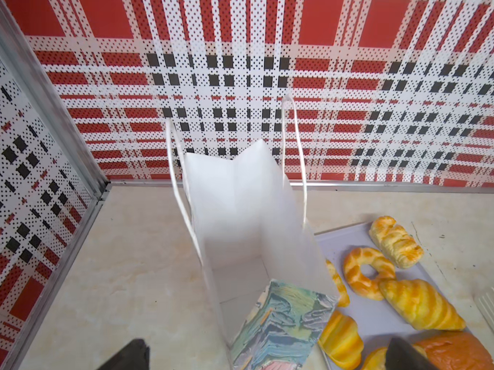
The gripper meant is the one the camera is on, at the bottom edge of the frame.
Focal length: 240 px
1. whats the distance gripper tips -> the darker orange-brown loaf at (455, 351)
17.3 inches
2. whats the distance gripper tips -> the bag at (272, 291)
4.3 inches
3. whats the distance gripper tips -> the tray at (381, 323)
16.7 inches
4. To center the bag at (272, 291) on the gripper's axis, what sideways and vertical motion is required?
0.3 inches right / 2.2 inches down
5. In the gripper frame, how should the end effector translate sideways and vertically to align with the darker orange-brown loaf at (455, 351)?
11.7 inches right / 10.4 inches down
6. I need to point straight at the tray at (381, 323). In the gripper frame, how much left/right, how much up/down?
8.3 inches right / 10.8 inches down
